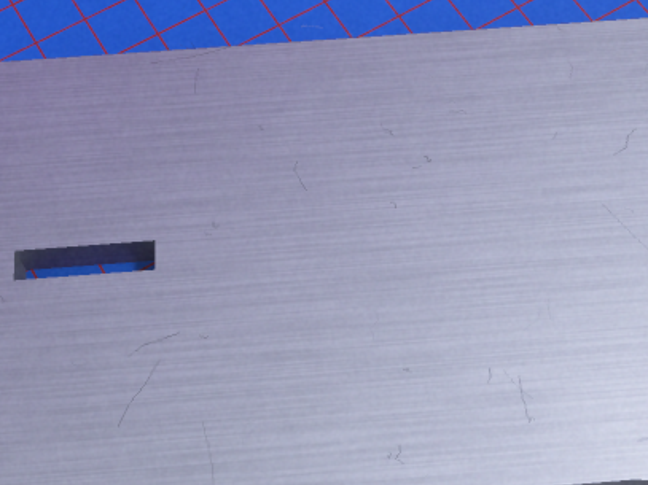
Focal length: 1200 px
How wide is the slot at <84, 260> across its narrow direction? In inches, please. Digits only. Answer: 0.3
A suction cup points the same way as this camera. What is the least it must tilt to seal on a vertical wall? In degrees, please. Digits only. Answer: 67
